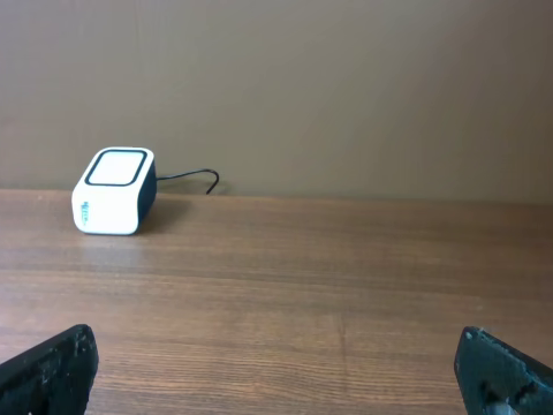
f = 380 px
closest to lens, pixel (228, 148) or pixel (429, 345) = Pixel (429, 345)
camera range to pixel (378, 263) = 46 cm
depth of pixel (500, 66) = 55 cm
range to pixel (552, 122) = 59 cm
